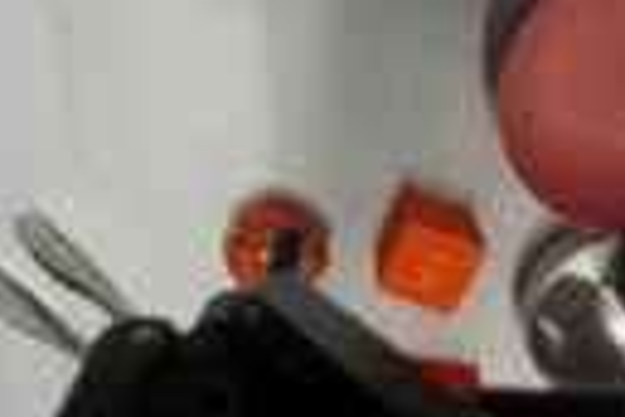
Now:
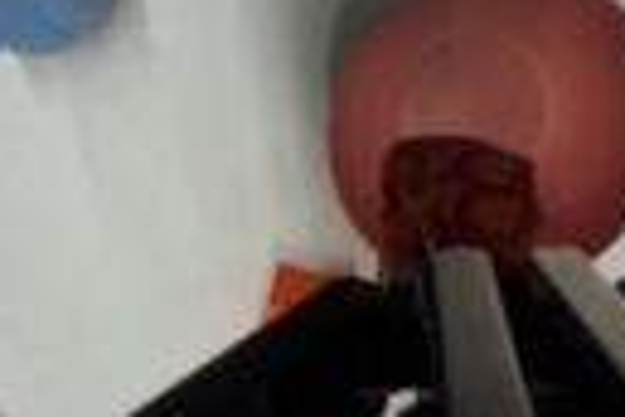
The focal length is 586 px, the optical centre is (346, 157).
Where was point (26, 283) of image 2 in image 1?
[167, 176]
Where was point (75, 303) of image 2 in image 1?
[208, 200]
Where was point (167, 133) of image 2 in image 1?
[324, 52]
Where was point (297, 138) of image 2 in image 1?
[445, 73]
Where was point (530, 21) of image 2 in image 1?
out of view
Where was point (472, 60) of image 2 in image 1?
[624, 21]
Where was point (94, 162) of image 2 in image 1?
[251, 71]
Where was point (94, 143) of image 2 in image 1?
[254, 53]
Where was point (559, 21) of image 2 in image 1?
out of view
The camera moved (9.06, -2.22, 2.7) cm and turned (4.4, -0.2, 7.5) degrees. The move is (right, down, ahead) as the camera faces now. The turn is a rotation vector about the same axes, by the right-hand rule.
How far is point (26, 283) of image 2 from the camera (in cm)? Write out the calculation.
Match in image 1: (167, 176)
Lens distortion: small
With the camera's turn undone = (167, 176) rotated by (-4.4, 0.2, -7.5) degrees = (175, 244)
Parallax in x = 175 - 26 = 149 px
Pixels from centre = 175 - 346 = -171 px
Depth = (focal length * move right - pixels from centre * move ahead) / parallax = (586 * 9.06 - (-171) * 2.7) / 149 = (5309.16 - (-461.7)) / 149 = 5770.86 / 149 = 38.7 cm
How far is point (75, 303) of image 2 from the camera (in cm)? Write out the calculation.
Match in image 1: (208, 200)
Lens distortion: small
With the camera's turn undone = (208, 200) rotated by (-4.4, 0.2, -7.5) degrees = (219, 263)
Parallax in x = 219 - 75 = 144 px
Pixels from centre = 219 - 346 = -127 px
Depth = (focal length * move right - pixels from centre * move ahead) / parallax = (586 * 9.06 - (-127) * 2.7) / 144 = (5309.16 - (-342.9)) / 144 = 5652.06 / 144 = 39.3 cm
